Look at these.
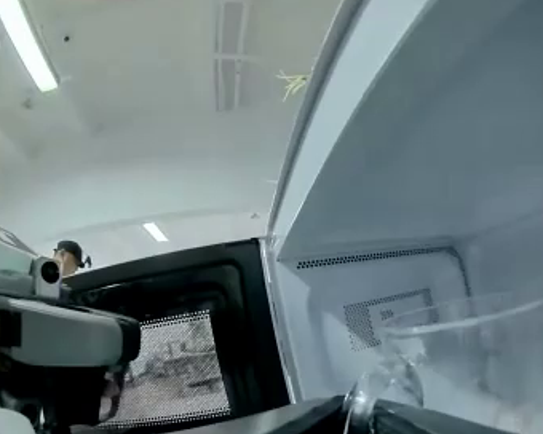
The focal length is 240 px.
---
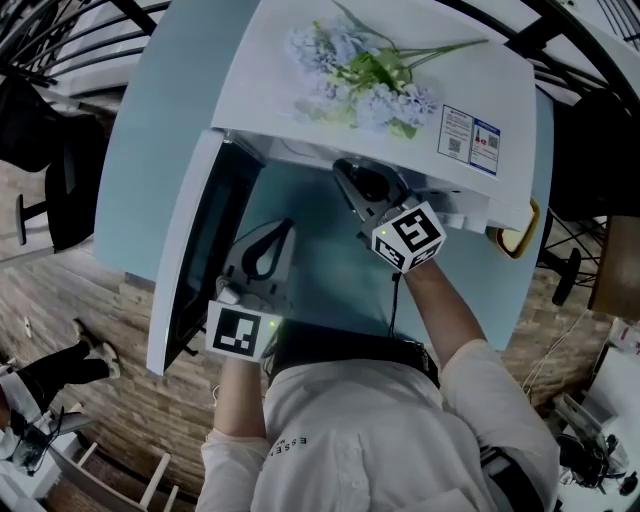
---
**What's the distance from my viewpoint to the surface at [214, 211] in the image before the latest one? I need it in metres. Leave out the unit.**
2.74

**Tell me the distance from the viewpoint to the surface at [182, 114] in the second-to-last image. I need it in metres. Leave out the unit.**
3.00

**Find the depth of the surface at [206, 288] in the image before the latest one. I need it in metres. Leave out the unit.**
0.24

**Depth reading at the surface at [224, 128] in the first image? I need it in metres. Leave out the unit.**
2.98

